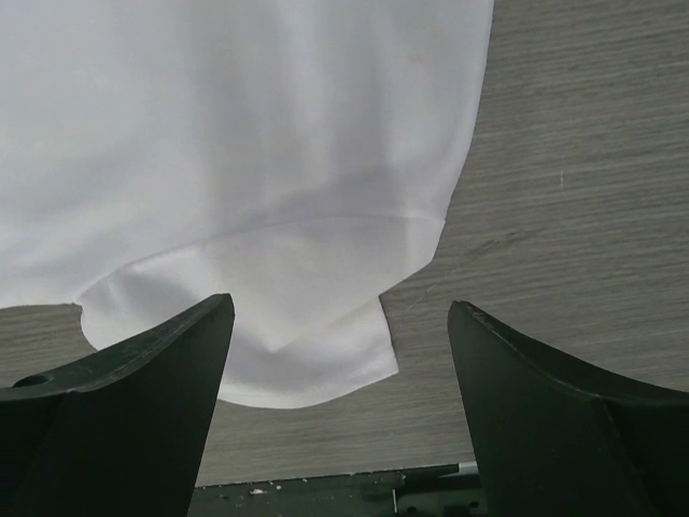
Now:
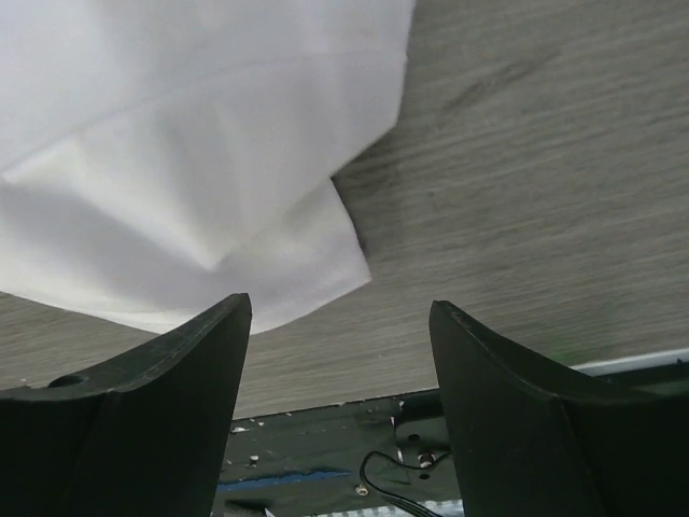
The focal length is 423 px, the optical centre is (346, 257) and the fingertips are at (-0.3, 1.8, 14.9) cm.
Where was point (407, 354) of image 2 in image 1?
[414, 434]
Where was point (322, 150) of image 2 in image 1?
[376, 276]
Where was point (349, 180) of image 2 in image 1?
[389, 295]
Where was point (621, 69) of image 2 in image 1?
[586, 242]
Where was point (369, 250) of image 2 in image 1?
[397, 348]
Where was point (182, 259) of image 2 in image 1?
[253, 341]
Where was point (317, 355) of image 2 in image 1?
[339, 429]
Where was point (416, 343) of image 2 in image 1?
[422, 424]
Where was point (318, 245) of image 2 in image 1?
[360, 342]
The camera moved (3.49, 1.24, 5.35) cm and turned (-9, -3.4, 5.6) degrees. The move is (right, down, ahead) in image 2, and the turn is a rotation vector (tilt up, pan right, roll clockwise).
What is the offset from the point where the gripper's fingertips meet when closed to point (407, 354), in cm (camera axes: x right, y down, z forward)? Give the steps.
Same point in image 1: (414, 434)
Lens distortion: small
Corrected for the turn = (414, 434) rotated by (9, 3.4, -5.6) degrees = (449, 354)
Parallax in x = 449 − 407 = 42 px
Pixels from centre = 449 − 346 = 103 px
Depth = (focal length × move right − pixels from centre × move ahead) ÷ parallax = (423 × 3.49 − 103 × 5.35) ÷ 42 = (1476.27 − 551.05) ÷ 42 = 925.22 ÷ 42 = 22.0 cm
Right of the camera = (x − centre x) × depth ÷ focal length = (407 − 346) × 22.0 ÷ 423 = 3.2 cm
Down from the camera = (y − centre y) × depth ÷ focal length = (354 − 257) × 22.0 ÷ 423 = 5.0 cm
Offset = (right, down, depth) − fingertips = (3.2, 5.0, 22.0) − (-0.3, 1.8, 14.9) = (3.5, 3.2, 7.1) cm
Between the fingers? no
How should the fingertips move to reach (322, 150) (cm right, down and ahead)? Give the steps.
Same point in image 1: (376, 276)
Lens distortion: small
Corrected for the turn = (376, 276) rotated by (9, 3.4, -5.6) degrees = (400, 205)
Parallax in x = 400 − 322 = 78 px
Pixels from centre = 400 − 346 = 54 px
Depth = (focal length × move right − pixels from centre × move ahead) ÷ parallax = (423 × 3.49 − 54 × 5.35) ÷ 78 = (1476.27 − 288.9) ÷ 78 = 1187.37 ÷ 78 = 15.2 cm
Right of the camera = (x − centre x) × depth ÷ focal length = (322 − 346) × 15.2 ÷ 423 = -0.9 cm
Down from the camera = (y − centre y) × depth ÷ focal length = (150 − 257) × 15.2 ÷ 423 = -3.8 cm
Offset = (right, down, depth) − fingertips = (-0.9, -3.8, 15.2) − (-0.3, 1.8, 14.9) = (-0.6, -5.6, 0.3) cm
Between the fingers? no
